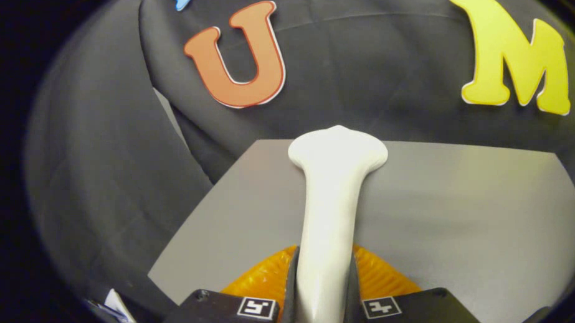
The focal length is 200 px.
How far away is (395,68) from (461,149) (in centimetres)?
21.2

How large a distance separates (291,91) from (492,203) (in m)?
0.391

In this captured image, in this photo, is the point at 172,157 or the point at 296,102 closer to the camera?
the point at 296,102

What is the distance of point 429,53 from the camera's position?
23.0cm

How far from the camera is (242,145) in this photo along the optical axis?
1.780ft

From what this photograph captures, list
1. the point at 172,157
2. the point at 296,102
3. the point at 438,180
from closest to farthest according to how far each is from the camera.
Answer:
the point at 438,180 < the point at 296,102 < the point at 172,157

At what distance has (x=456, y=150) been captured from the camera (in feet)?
0.518

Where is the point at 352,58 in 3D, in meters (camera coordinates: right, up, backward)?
(0.104, 0.210, -0.302)

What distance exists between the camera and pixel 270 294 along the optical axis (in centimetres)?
7.5

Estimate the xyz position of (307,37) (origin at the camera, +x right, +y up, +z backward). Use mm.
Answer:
(24, 257, -303)

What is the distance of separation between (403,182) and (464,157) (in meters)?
0.081

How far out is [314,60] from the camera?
0.331 m

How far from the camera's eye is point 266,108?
1.463 feet

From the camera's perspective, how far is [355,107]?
367 mm

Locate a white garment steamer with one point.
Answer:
(330, 208)

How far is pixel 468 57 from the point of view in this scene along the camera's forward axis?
7.57 inches

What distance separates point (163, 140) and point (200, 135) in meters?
0.155

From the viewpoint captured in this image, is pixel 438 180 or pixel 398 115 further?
pixel 398 115
